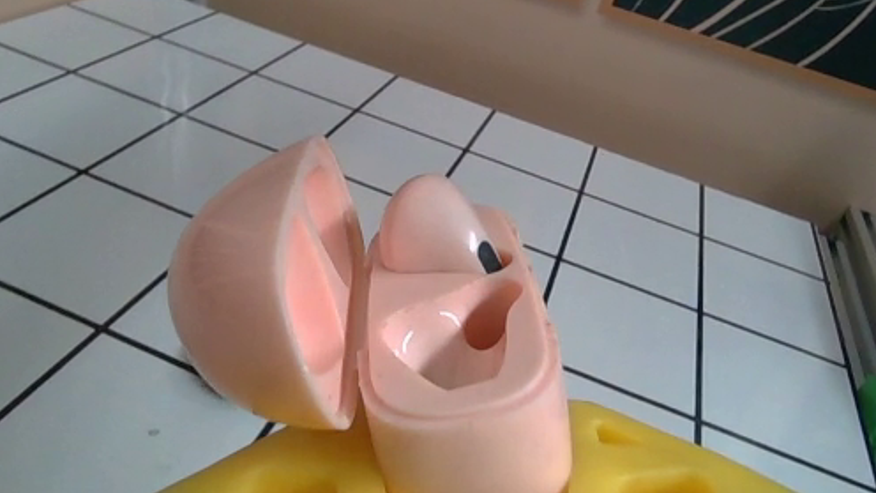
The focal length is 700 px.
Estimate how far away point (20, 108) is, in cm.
48.4
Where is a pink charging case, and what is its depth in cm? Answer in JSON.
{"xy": [299, 327], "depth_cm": 6.4}
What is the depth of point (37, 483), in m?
0.273
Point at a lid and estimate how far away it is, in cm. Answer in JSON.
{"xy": [264, 274], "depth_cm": 6.4}
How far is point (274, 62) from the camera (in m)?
0.638
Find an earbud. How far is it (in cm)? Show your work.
Location: (433, 234)
Edges: (380, 224), (481, 224)
Size in pixels = 481 − 380 = 101 px
True size ≈ 1.2 cm
Distance = focal length × true size / size in pixels = 700 × 1.2 / 101 = 8.3 cm
